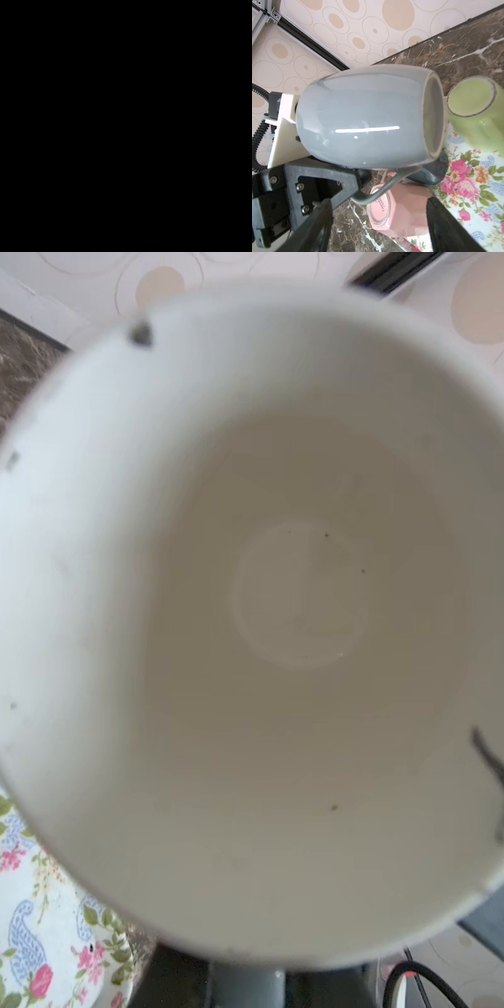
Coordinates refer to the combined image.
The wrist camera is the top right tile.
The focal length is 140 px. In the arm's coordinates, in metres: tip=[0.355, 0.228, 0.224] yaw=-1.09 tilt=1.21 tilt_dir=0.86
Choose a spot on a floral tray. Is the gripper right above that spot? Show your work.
Floral tray: pixel (495, 185)
Where the gripper would land: (472, 214)
Error right in the picture ≈ 0.044 m
Error up in the picture ≈ 0.034 m
Picture right, in the arm's axes = (cos(yaw), sin(yaw)) = (cos(-1.09), sin(-1.09)) = (0.462, -0.887)
Picture up, in the arm's axes = (-sin(yaw), cos(yaw)) = (0.887, 0.462)
Move = error right × picture right + error up × picture up = 0.044 × (0.462, -0.887) + 0.034 × (0.887, 0.462) = (0.050, -0.023) m
Target = tip + move = (0.355, 0.228) + (0.050, -0.023) = (0.405, 0.205) m
Distance to move = √(0.050² + (-0.023)²) = 0.055 m
Lined up (within 0.02 m)? 0.055 ≥ 0.02, so no
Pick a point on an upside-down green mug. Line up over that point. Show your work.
Upside-down green mug: pixel (482, 115)
Where the gripper would land: (472, 214)
Error right in the picture ≈ 0.069 m
Error up in the picture ≈ 0.088 m
Picture right, in the arm's axes = (cos(yaw), sin(yaw)) = (cos(-1.09), sin(-1.09)) = (0.462, -0.887)
Picture up, in the arm's axes = (-sin(yaw), cos(yaw)) = (0.887, 0.462)
Move = error right × picture right + error up × picture up = 0.069 × (0.462, -0.887) + 0.088 × (0.887, 0.462) = (0.110, -0.021) m
Target = tip + move = (0.355, 0.228) + (0.110, -0.021) = (0.465, 0.207) m
Distance to move = √(0.110² + (-0.021)²) = 0.112 m
Lined up before the move (within 0.02 m)? 0.112 ≥ 0.02, so no
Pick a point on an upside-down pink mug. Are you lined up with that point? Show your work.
Upside-down pink mug: pixel (401, 211)
Where the gripper would land: (472, 214)
Error right in the picture ≈ -0.063 m
Error up in the picture ≈ 0.003 m
Picture right, in the arm's axes = (cos(yaw), sin(yaw)) = (cos(-1.09), sin(-1.09)) = (0.462, -0.887)
Picture up, in the arm's axes = (-sin(yaw), cos(yaw)) = (0.887, 0.462)
Move = error right × picture right + error up × picture up = -0.063 × (0.462, -0.887) + 0.003 × (0.887, 0.462) = (-0.026, 0.057) m
Target = tip + move = (0.355, 0.228) + (-0.026, 0.057) = (0.329, 0.285) m
Distance to move = √((-0.026)² + 0.057²) = 0.063 m
Lined up (within 0.02 m)? 0.063 ≥ 0.02, so no
